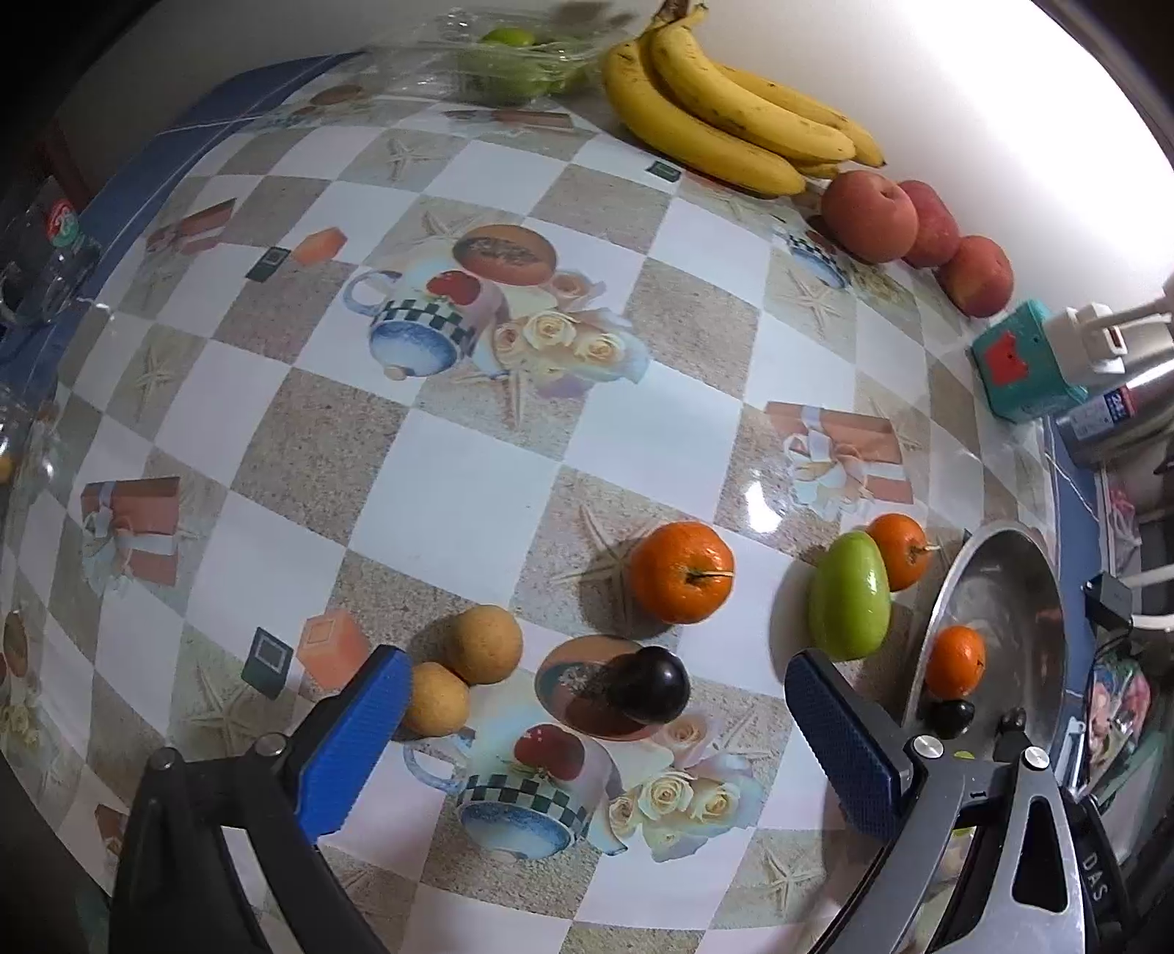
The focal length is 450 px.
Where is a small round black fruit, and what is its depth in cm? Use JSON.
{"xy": [646, 680], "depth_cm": 14.3}
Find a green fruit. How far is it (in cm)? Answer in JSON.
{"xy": [850, 607], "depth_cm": 15.2}
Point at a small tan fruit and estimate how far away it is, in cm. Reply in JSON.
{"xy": [486, 637], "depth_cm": 13.5}
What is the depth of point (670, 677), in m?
0.144
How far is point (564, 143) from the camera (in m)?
0.215
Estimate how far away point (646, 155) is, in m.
0.224
